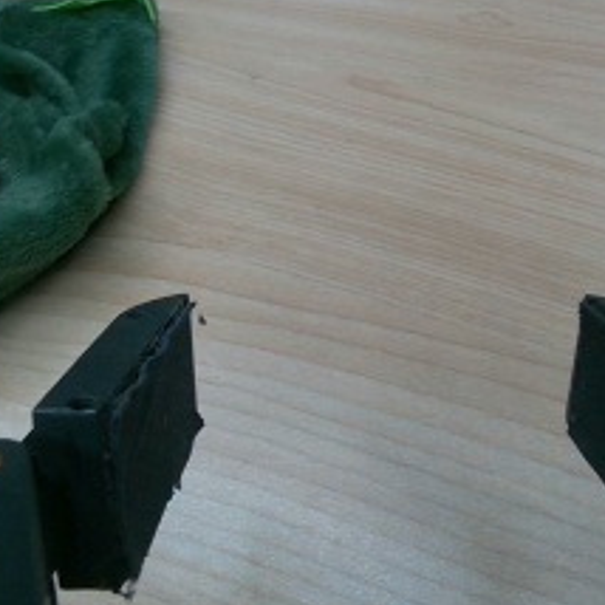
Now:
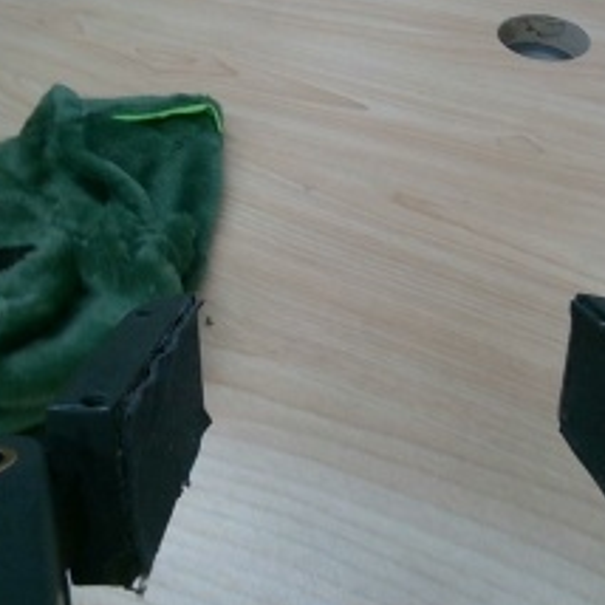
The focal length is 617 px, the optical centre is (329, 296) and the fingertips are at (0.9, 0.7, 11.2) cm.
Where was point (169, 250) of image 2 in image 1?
[88, 128]
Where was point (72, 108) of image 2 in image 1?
out of view
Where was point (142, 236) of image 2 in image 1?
[59, 119]
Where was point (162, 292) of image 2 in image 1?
[78, 170]
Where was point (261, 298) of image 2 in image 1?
[203, 189]
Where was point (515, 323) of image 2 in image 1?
[486, 196]
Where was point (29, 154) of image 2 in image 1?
out of view
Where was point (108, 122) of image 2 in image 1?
[25, 14]
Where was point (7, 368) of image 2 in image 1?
out of view
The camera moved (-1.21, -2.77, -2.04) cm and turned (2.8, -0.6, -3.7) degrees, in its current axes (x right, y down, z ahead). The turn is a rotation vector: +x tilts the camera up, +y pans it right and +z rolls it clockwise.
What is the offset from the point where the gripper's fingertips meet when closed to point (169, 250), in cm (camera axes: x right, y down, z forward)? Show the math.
Same point in image 1: (88, 128)
Lens distortion: small
Without the rotation = (88, 128) rotated by (-2.8, 0.6, 3.7) degrees = (109, 146)
Disparity in y = 146 − 250 = -104 px
Pixels from centre = 146 − 296 = -150 px
Depth = (focal length × move down − pixels from centre × move ahead) / disparity = (617 × (-2.77) − (-150) × (-2.04)) / (-104) = (-1709.09 − 306) / (-104) = -2015.09 / (-104) = 19.4 cm
Right of the camera = (x − centre x) × depth / focal length = (169 − 329) × 19.4 / 617 = -5.0 cm
Down from the camera = (y − centre y) × depth / focal length = (250 − 296) × 19.4 / 617 = -1.4 cm
From the fingertips = (right, down, depth) − fingertips = (-5.0, -1.4, 19.4) − (0.9, 0.7, 11.2) = (-5.9, -2.1, 8.2) cm
If I closed now, would that point be between the fingertips? no
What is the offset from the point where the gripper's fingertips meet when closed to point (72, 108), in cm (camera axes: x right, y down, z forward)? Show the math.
Same point in image 1: out of view, so can't triangulate
Depth by eye ≈ 25.5 cm
Right of the camera = (x − centre x) × depth / focal length = (72 − 329) × 25.5 / 617 = -10.6 cm
Down from the camera = (y − centre y) × depth / focal length = (108 − 296) × 25.5 / 617 = -7.8 cm
From the fingertips = (right, down, depth) − fingertips = (-10.6, -7.8, 25.5) − (0.9, 0.7, 11.2) = (-11.5, -8.5, 14.3) cm
If I closed now, would that point be between the fingertips? no
